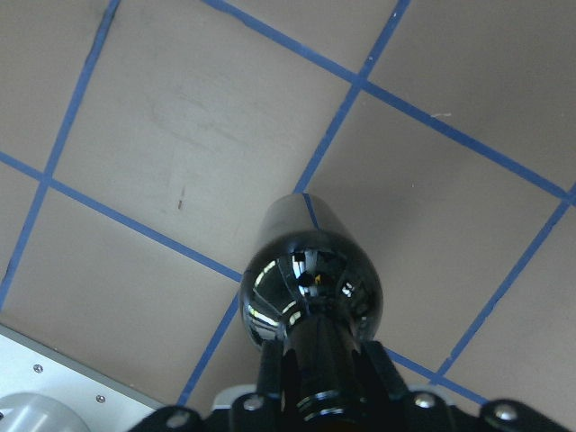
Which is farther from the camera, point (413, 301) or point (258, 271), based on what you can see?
point (413, 301)

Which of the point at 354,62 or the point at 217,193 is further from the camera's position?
the point at 217,193

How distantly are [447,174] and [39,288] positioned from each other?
0.464 m

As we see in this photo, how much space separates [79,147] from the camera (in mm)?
431

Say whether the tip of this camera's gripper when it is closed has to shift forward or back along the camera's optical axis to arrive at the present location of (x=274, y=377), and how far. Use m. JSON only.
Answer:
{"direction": "back", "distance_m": 0.030}

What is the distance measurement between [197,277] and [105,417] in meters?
0.209

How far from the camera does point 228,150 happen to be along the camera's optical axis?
42.3cm

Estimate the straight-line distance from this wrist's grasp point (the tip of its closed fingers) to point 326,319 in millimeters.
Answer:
19

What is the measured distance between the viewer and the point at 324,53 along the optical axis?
396 millimetres

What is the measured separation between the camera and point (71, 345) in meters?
0.488

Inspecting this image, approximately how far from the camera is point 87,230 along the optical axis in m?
0.453

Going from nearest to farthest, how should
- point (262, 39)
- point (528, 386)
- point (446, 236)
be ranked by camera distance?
point (262, 39), point (446, 236), point (528, 386)

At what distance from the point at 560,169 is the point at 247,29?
334mm

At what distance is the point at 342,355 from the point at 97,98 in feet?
1.259

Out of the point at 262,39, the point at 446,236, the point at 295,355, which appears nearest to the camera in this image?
the point at 295,355

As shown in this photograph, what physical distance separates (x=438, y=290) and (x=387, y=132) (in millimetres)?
177

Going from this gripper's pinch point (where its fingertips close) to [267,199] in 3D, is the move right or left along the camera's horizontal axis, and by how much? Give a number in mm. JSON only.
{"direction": "left", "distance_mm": 37}

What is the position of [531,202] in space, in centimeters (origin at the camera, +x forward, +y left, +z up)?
(41.9, -24.1, 1.2)

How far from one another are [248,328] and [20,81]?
382mm

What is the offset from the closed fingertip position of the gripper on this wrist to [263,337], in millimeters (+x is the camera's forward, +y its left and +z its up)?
(36, 25, 0)

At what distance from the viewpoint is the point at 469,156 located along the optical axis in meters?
0.411

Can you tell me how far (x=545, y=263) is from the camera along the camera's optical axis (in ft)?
1.419

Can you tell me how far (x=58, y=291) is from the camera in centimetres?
47.2

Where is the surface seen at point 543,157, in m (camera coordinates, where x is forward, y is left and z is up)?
(0.407, -0.246, 0.057)

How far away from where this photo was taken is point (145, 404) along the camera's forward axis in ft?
1.595

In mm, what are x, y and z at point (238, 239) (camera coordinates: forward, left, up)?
(446, 58, -26)

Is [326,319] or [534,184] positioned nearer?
[326,319]
